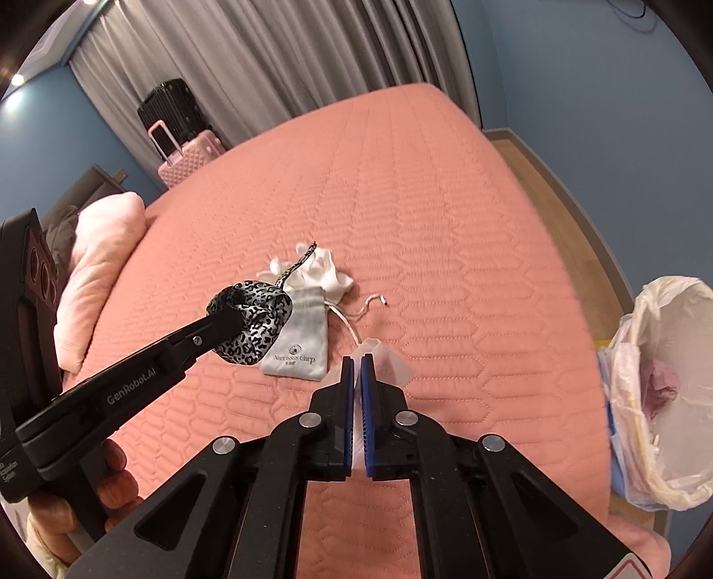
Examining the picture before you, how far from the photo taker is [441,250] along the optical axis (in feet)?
0.930

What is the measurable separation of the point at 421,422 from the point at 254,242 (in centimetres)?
42.4

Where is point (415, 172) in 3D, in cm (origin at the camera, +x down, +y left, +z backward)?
(-19.8, -9.1, -39.2)

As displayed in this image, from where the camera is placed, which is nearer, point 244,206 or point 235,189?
point 244,206

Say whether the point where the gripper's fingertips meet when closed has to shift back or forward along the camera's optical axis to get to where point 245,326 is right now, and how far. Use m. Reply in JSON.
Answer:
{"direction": "forward", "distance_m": 0.027}

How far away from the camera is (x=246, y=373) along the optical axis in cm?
27.9

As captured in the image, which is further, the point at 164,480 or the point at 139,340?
the point at 139,340

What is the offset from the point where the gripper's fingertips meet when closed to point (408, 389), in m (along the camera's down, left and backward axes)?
(0.036, -0.041, -0.083)

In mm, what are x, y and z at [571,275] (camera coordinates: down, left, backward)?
(-80, -707, -707)

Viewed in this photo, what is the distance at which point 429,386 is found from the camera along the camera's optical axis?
20.7 cm

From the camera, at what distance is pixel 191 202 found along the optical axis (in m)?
0.810

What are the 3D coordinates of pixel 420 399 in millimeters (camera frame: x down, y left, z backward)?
(79, -50, -204)

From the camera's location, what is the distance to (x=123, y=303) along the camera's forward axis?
59.9cm

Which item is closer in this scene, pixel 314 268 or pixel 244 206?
pixel 314 268

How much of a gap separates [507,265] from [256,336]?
9.28 inches

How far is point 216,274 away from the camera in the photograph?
42.6 centimetres

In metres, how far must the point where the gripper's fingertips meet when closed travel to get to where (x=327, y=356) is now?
0.132

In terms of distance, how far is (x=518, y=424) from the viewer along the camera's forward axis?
16.5cm

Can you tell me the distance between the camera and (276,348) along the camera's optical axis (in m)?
0.274

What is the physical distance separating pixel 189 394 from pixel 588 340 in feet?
1.462

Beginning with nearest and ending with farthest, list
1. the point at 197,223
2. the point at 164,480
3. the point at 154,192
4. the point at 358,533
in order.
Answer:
1. the point at 358,533
2. the point at 164,480
3. the point at 197,223
4. the point at 154,192

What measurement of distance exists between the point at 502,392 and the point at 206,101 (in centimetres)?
195.5

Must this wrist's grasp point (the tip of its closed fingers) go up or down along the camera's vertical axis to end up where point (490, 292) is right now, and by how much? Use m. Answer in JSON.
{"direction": "up", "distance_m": 0.043}

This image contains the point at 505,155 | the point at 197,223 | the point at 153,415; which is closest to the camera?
the point at 153,415

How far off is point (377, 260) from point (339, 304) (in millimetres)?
66

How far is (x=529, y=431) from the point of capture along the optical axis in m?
0.158

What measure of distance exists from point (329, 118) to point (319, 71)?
705mm
